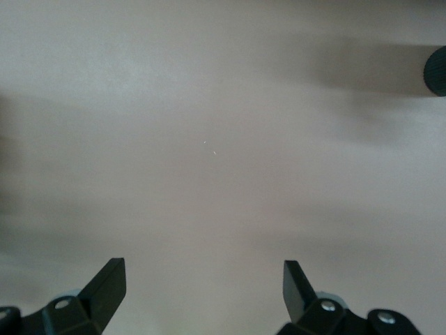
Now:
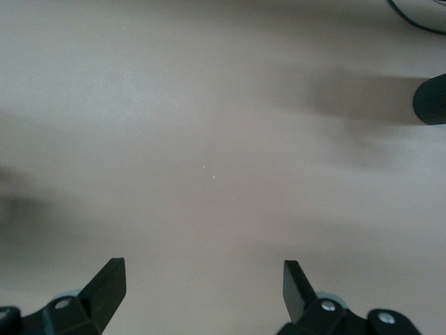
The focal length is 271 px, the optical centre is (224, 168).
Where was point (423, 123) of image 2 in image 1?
[433, 95]
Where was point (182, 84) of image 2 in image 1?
[180, 55]
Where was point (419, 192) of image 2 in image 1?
[427, 168]
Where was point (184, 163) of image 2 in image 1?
[183, 139]
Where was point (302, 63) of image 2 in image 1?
[306, 32]
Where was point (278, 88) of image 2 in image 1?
[281, 59]
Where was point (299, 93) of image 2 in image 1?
[302, 64]
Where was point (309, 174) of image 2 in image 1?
[312, 149]
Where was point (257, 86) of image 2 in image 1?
[259, 57]
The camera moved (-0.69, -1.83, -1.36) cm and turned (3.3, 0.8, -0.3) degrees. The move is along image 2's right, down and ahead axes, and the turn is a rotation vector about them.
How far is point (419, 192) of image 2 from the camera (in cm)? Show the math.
Match in image 1: (427, 168)
Lens distortion: small
With the camera's turn undone = (427, 168) rotated by (-3.3, -0.8, 0.3) degrees = (421, 185)
Shift in y = 185 - 192 = -7 px, too small to triangulate
Depth ≈ 57.0 cm
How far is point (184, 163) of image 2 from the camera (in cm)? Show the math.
Match in image 1: (183, 139)
Lens distortion: small
With the camera's turn undone = (183, 139) rotated by (-3.3, -0.8, 0.3) degrees = (179, 154)
Shift in y = 154 - 163 = -9 px, too small to triangulate
Depth ≈ 57.8 cm
